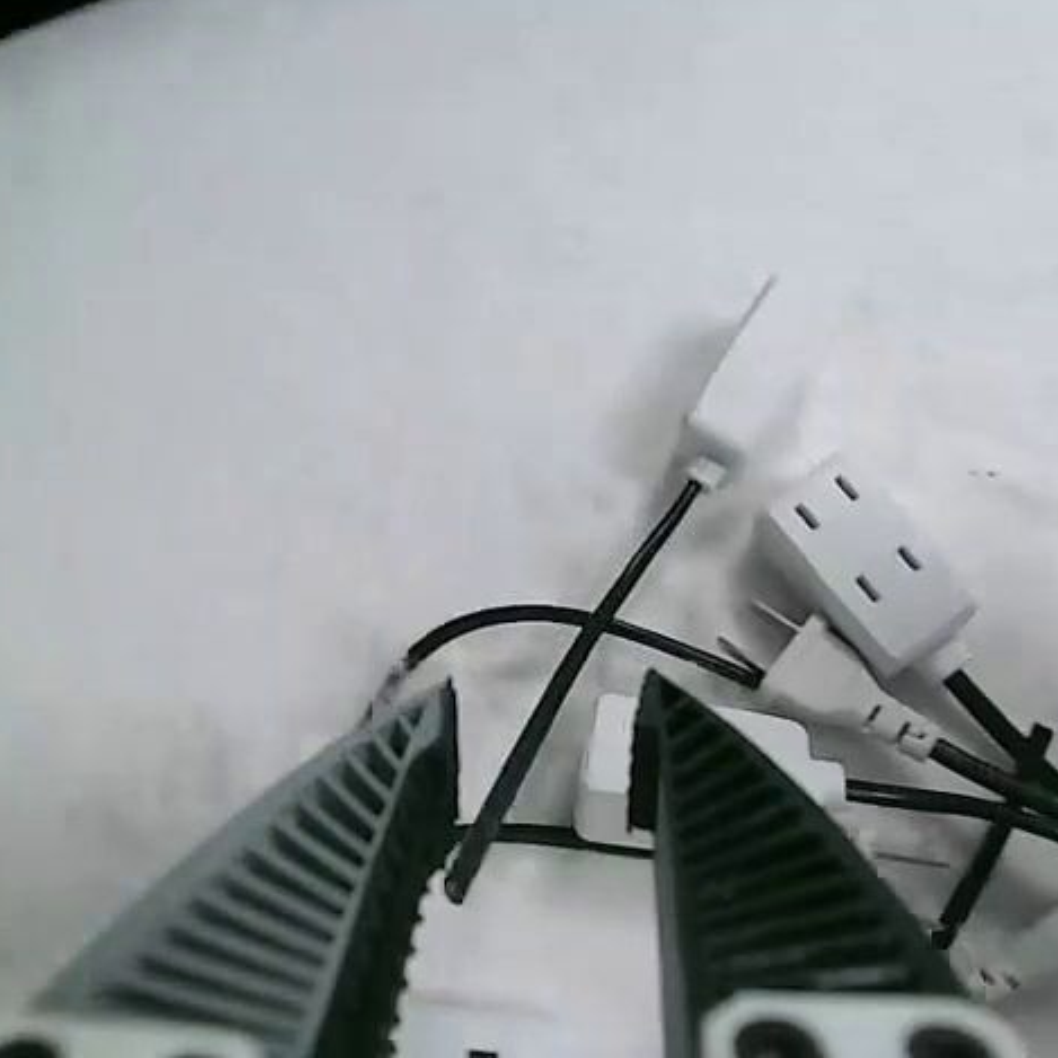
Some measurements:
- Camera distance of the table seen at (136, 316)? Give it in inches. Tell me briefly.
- Relative to the camera, the table seen at (136, 316) sits at a depth of 11 in.
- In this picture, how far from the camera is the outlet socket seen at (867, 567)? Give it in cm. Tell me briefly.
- The range from the camera to the outlet socket seen at (867, 567) is 22 cm.
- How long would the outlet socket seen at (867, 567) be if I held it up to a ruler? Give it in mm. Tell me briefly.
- The longest side of the outlet socket seen at (867, 567) is approximately 44 mm.
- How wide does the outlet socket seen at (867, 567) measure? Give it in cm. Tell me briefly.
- The width across the outlet socket seen at (867, 567) works out to 3 cm.
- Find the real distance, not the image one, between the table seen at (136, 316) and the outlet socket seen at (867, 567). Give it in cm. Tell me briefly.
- The table seen at (136, 316) and the outlet socket seen at (867, 567) are 19 cm apart.
